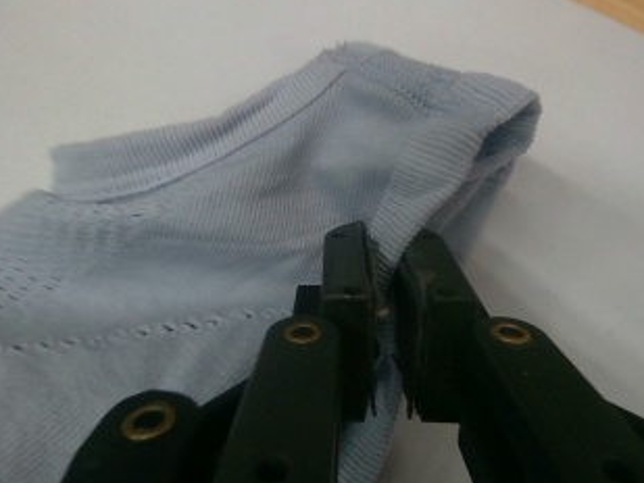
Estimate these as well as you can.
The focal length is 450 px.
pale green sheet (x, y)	no pale green sheet visible
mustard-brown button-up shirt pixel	not in frame
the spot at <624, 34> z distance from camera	152 millimeters
